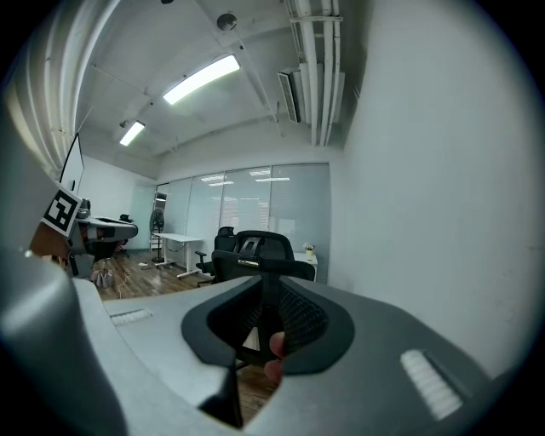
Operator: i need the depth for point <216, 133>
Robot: 2.82 m
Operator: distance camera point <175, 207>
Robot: 2.97 m
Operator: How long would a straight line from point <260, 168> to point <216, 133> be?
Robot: 1.72 m
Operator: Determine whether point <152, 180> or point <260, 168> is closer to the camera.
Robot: point <260, 168>
